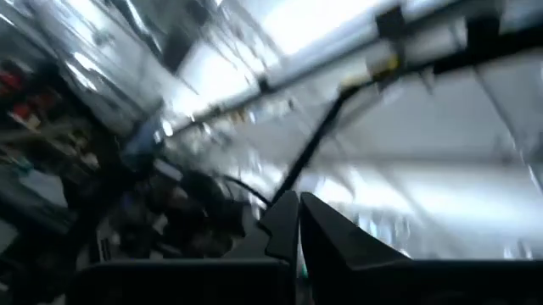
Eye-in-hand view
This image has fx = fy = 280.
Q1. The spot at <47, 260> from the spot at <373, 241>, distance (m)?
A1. About 0.751 metres

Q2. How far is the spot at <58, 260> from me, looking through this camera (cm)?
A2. About 58.5 centimetres

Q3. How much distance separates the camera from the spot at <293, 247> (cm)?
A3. About 6.3 centimetres

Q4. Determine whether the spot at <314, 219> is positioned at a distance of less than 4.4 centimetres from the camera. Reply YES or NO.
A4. NO

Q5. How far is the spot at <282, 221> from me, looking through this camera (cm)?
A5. About 7.7 centimetres

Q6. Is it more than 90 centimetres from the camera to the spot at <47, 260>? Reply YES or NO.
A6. NO

